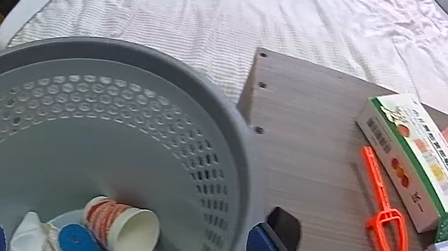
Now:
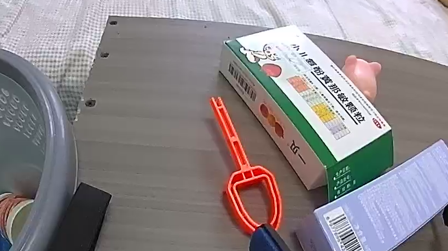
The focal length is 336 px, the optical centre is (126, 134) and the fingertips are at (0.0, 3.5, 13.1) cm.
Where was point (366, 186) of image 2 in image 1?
out of view
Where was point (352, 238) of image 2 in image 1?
out of view
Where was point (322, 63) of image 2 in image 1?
[433, 130]
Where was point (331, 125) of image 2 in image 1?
[442, 183]
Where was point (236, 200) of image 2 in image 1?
[381, 235]
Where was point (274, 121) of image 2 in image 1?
[402, 173]
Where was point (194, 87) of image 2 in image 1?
[339, 132]
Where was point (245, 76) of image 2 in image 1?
[383, 131]
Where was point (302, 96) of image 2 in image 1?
[424, 156]
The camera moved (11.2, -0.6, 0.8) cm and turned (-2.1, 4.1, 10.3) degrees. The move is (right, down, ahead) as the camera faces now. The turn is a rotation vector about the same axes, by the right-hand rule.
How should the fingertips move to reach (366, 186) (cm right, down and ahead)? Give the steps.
In image 1: out of view, so can't triangulate
Depth by eye ≈ 15.8 cm
Right of the camera ≈ 14.0 cm
Down from the camera ≈ 3.0 cm
Offset = (right, down, depth) - fingertips = (14.0, 3.0, 15.8) - (0.0, 3.5, 13.1) = (14.0, -0.5, 2.7) cm
Would closing now pinch that exact spot? no
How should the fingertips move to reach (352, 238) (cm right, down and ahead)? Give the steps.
In image 1: out of view, so can't triangulate
Depth by eye ≈ 14.3 cm
Right of the camera ≈ 12.0 cm
Down from the camera ≈ 5.5 cm
Offset = (right, down, depth) - fingertips = (12.0, 5.5, 14.3) - (0.0, 3.5, 13.1) = (12.0, 2.0, 1.2) cm
Would closing now pinch that exact spot? no
